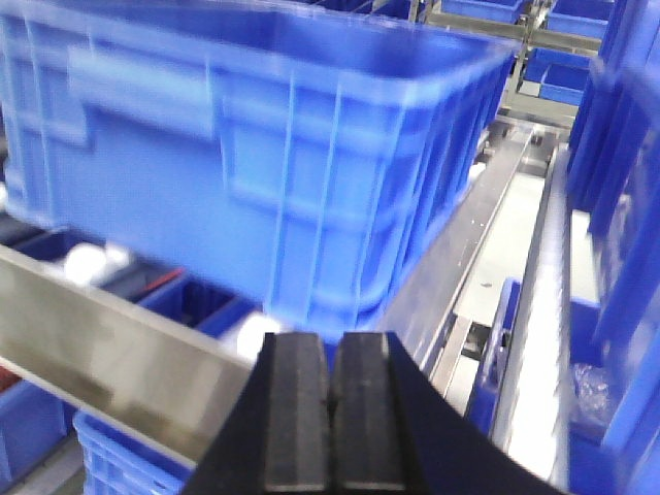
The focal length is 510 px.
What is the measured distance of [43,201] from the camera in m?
0.396

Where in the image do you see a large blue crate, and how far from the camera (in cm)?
[258,134], 28.9 cm

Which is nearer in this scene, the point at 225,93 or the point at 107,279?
the point at 225,93

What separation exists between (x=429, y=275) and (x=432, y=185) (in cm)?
7.1

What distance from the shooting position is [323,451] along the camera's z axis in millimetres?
78

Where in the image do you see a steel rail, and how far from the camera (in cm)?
[113, 352], 30.3 cm

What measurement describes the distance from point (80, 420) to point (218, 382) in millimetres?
546

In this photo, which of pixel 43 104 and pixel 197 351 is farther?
pixel 43 104

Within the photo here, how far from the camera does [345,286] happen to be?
313mm

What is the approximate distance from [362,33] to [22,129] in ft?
1.403

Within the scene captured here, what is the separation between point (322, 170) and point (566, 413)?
207 millimetres

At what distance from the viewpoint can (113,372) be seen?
1.017 feet

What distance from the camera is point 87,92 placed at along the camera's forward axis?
0.312 meters

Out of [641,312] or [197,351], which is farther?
[641,312]

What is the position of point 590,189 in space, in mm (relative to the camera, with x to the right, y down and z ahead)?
(308, -48, 605)

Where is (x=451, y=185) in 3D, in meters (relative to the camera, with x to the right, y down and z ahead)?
(0.124, -0.045, 0.515)

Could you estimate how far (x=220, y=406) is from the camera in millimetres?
276

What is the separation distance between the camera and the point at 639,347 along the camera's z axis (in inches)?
11.93

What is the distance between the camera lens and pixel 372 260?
12.52 inches
